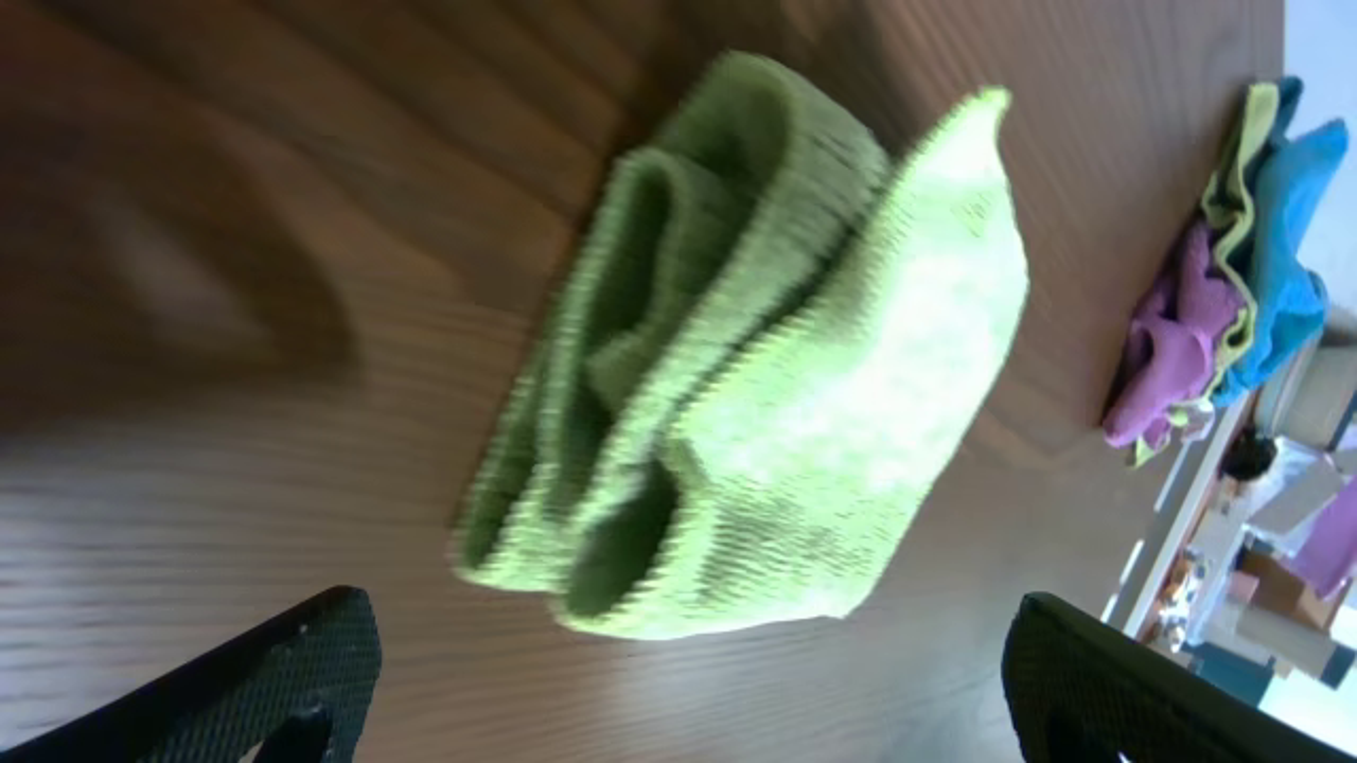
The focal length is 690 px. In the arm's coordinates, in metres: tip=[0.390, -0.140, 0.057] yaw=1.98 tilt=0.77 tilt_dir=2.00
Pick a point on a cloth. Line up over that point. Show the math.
Cloth: at (774, 382)
Where the gripper would land: (449, 445)
Gap right in the image ≈ 0.048 m
Gap up in the image ≈ 0.014 m
Image right, in the arm's axes = (cos(yaw), sin(yaw)) = (cos(1.98), sin(1.98)) = (-0.398, 0.917)
Image up, in the arm's axes = (-sin(yaw), cos(yaw)) = (-0.917, -0.398)
Move = gap right * image right + gap up * image up = 0.048 * (-0.398, 0.917) + 0.014 * (-0.917, -0.398) = (-0.032, 0.038) m
New position = tip + move = (0.390, -0.140) + (-0.032, 0.038) = (0.358, -0.102) m
Length of the move = sqrt((-0.032)^2 + 0.038^2) = 0.050 m
Already lined up (within 0.02 m)? 0.050 >= 0.02, so no
